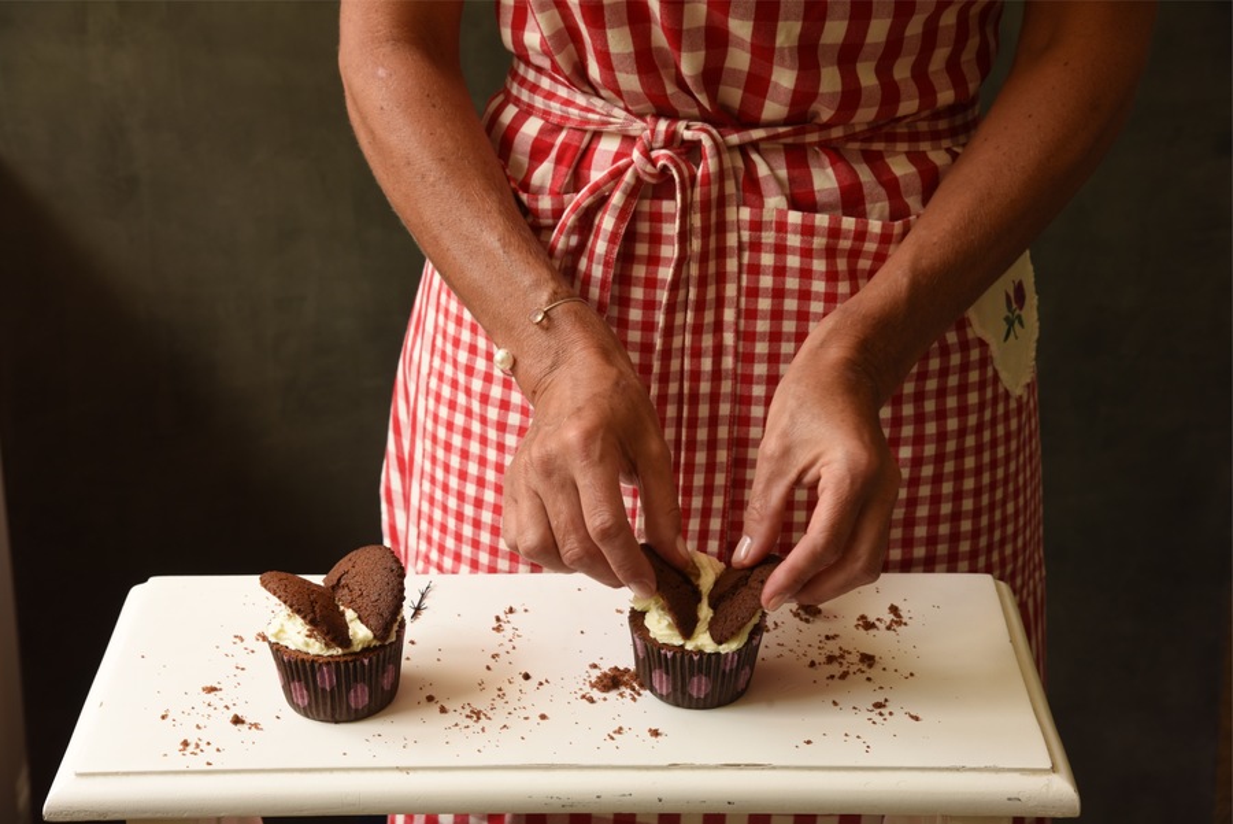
is the point at (x=414, y=174) closer than 600 millimetres to the camera no
Distance of the cupcake at (x=340, y=636) from the lens? Roughly is fine. 1061 millimetres
Depth reading at the purple polka dot cupcake liner at (x=340, y=680)? Roughly is fine. 1022 millimetres
Estimate depth: the gold bracelet at (x=537, y=320). Roughly is fine. 1135 millimetres
